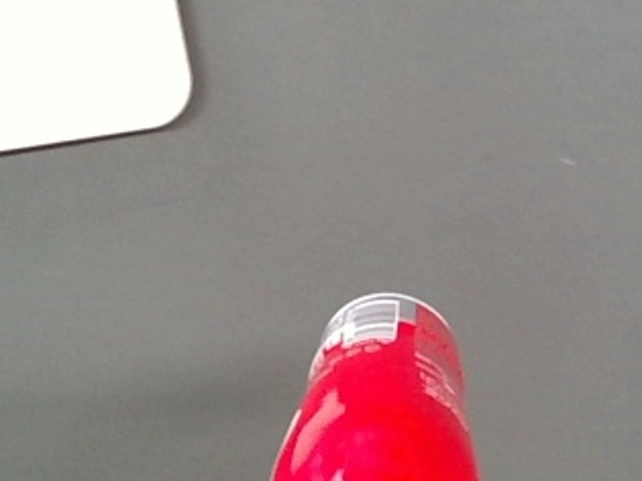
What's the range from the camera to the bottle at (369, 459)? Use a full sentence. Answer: The bottle at (369, 459) lies at roughly 16.2 centimeters from the camera.
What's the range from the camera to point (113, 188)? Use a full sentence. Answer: Point (113, 188) lies at roughly 61.3 centimeters from the camera.
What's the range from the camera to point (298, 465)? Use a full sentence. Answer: Point (298, 465) lies at roughly 17.1 centimeters from the camera.
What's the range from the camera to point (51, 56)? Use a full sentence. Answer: Point (51, 56) lies at roughly 60.0 centimeters from the camera.
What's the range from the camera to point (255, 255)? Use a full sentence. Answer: Point (255, 255) lies at roughly 60.8 centimeters from the camera.
